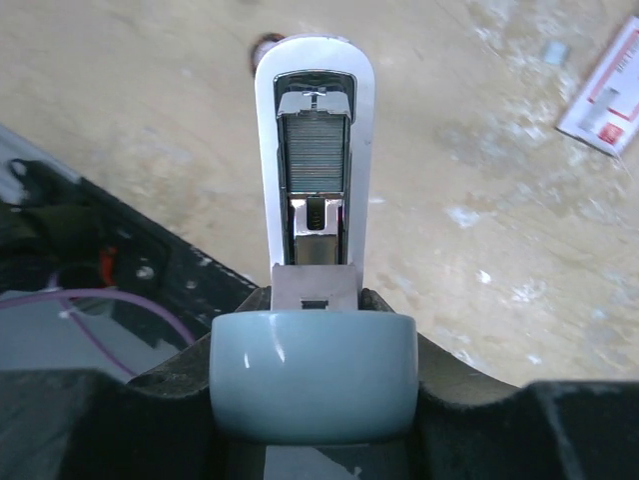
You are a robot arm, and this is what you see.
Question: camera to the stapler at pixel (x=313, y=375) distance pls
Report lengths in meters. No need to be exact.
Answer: 0.06 meters

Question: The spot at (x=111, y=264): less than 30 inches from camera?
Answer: yes

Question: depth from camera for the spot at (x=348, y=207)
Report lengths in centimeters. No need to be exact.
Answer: 10 centimeters

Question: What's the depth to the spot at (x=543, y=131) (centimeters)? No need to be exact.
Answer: 28 centimeters

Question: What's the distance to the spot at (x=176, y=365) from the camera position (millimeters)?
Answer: 83 millimeters

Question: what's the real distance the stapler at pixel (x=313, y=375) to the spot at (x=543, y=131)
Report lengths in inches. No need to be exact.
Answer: 11 inches

